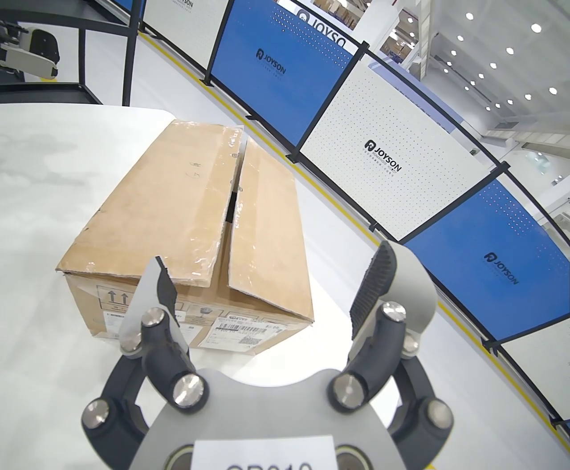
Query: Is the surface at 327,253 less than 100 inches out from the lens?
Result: yes
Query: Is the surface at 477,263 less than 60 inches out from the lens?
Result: no
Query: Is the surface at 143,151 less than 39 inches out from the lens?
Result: yes
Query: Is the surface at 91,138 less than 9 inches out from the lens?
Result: no
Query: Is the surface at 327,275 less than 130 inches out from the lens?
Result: yes
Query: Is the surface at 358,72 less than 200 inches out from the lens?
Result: yes
